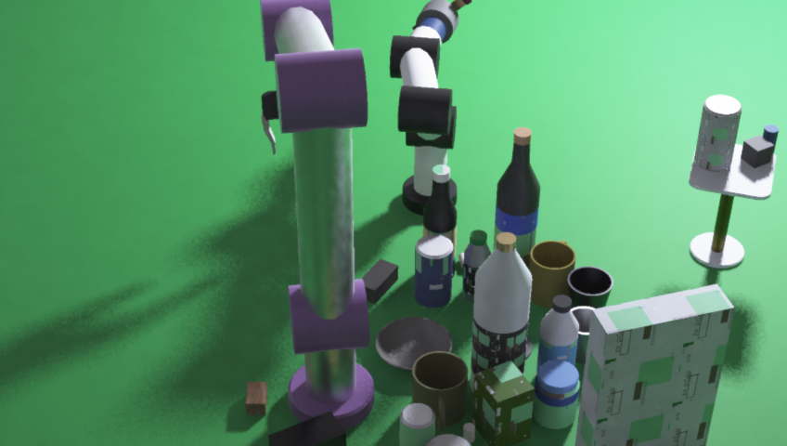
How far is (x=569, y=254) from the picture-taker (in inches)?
94.54

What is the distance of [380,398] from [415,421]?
0.753 ft

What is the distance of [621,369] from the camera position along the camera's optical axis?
1.980m

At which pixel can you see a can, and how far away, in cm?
(433,271), 234.3 cm

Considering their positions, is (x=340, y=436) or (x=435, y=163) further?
(x=435, y=163)

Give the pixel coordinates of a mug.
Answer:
[550,270]

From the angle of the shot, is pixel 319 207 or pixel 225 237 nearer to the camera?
pixel 319 207

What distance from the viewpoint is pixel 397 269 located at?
2447mm

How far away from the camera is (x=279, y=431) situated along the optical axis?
209.7cm

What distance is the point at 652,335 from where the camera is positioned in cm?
195.5

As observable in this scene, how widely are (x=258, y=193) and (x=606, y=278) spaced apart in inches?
28.37

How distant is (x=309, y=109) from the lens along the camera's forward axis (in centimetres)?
178.9

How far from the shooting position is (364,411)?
7.135 ft

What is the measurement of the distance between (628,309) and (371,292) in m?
0.574

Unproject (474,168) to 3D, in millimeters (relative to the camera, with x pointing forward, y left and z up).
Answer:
(2732, -163, 109)

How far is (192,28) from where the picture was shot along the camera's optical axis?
3.167 metres

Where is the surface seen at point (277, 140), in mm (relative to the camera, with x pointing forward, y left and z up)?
(2808, 239, 170)

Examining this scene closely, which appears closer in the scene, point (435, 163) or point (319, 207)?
point (319, 207)

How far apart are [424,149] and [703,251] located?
55.0cm
